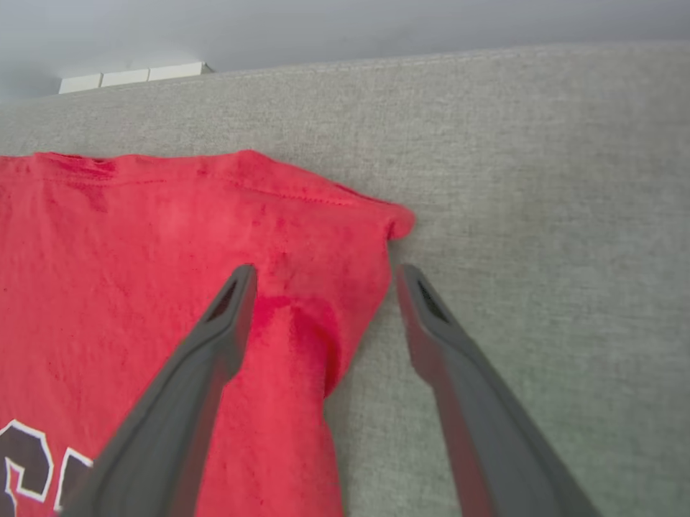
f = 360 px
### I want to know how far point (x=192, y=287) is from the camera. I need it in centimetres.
15.6cm

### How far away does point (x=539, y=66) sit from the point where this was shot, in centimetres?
14.9cm

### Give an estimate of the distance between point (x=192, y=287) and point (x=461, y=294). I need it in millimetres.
116mm

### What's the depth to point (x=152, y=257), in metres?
0.165m

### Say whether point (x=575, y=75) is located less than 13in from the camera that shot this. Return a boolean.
true

